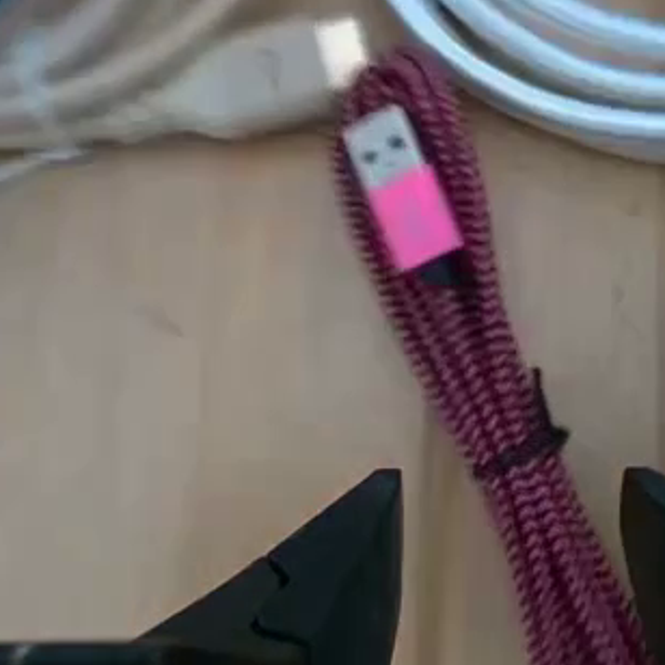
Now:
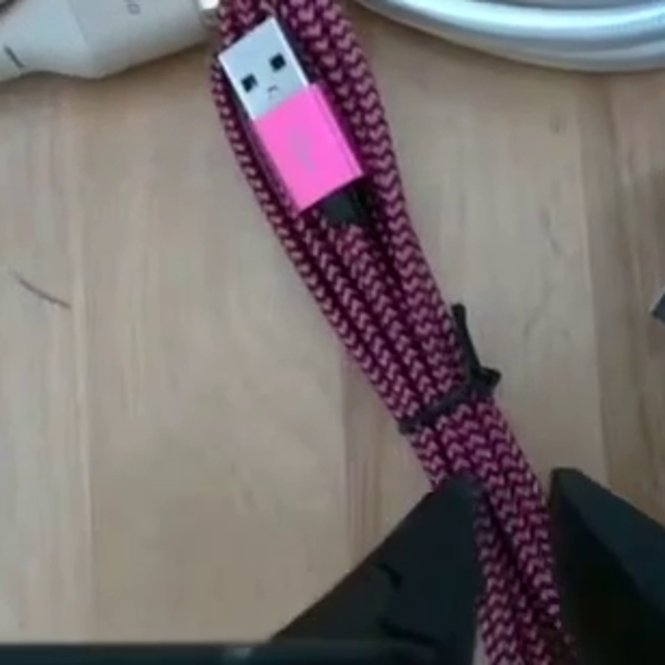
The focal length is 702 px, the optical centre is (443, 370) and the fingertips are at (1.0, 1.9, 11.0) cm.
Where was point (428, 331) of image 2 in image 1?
[507, 388]
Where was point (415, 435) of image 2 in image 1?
[486, 480]
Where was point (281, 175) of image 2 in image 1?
[387, 239]
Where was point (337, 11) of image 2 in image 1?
[454, 103]
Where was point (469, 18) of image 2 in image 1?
[566, 113]
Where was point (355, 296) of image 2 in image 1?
[442, 352]
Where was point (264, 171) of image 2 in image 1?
[373, 233]
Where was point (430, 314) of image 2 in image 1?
[510, 373]
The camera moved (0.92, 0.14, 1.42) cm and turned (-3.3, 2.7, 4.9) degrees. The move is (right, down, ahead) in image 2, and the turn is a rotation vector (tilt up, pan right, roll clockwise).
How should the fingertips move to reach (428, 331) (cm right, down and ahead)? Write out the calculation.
Match in image 1: (507, 388)
Lens distortion: small
Without the rotation = (507, 388) rotated by (3.3, -2.7, -4.9) degrees = (473, 343)
Shift in x = 473 - 428 = 45 px
Pixels from centre = 473 - 443 = 30 px
Depth = (focal length * move right - pixels from centre * move ahead) / shift = (702 * 0.92 - 30 * 1.42) / 45 = (645.84 - 42.6) / 45 = 603.24 / 45 = 13.4 cm
Right of the camera = (x - centre x) * depth / focal length = (428 - 443) * 13.4 / 702 = -0.3 cm
Down from the camera = (y - centre y) * depth / focal length = (331 - 370) * 13.4 / 702 = -0.7 cm
Offset = (right, down, depth) - fingertips = (-0.3, -0.7, 13.4) - (1.0, 1.9, 11.0) = (-1.3, -2.6, 2.4) cm
If I closed now, would that point be between the fingertips? no
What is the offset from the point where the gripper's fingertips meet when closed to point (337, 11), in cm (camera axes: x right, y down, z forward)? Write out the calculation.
Match in image 1: (454, 103)
Lens distortion: small
Without the rotation = (454, 103) rotated by (3.3, -2.7, -4.9) degrees = (396, 57)
Shift in x = 396 - 337 = 59 px
Pixels from centre = 396 - 443 = -47 px
Depth = (focal length * move right - pixels from centre * move ahead) / shift = (702 * 0.92 - (-47) * 1.42) / 59 = (645.84 - (-66.74)) / 59 = 712.58 / 59 = 12.1 cm
Right of the camera = (x - centre x) * depth / focal length = (337 - 443) * 12.1 / 702 = -1.8 cm
Down from the camera = (y - centre y) * depth / focal length = (11 - 370) * 12.1 / 702 = -6.2 cm
Offset = (right, down, depth) - fingertips = (-1.8, -6.2, 12.1) - (1.0, 1.9, 11.0) = (-2.8, -8.1, 1.1) cm
If I closed now, would that point be between the fingertips? no
